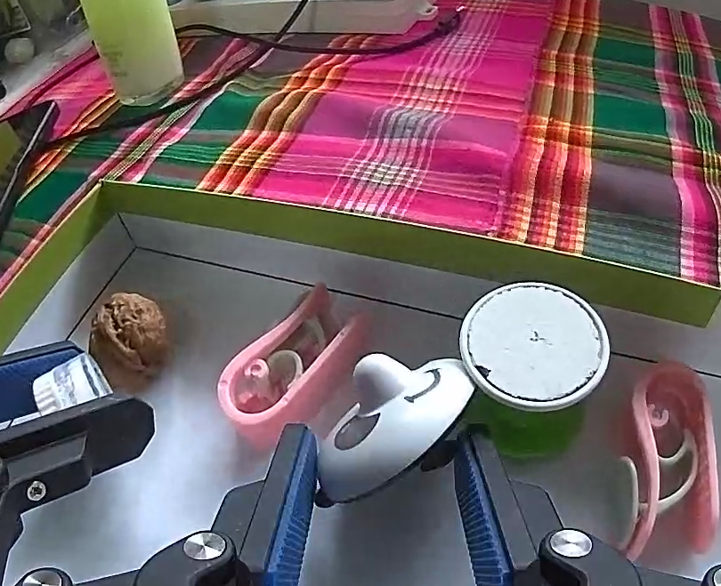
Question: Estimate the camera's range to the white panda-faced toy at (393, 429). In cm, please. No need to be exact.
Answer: I'd say 10cm.

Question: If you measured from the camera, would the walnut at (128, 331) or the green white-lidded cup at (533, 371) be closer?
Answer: Closer: the green white-lidded cup

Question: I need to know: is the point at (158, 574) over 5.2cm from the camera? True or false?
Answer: true

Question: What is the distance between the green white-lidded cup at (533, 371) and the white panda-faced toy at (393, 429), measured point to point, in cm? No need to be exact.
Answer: I'd say 3cm.

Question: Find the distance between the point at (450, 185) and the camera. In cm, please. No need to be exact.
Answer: It's roughly 20cm from the lens.

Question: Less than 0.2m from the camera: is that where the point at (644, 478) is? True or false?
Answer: true

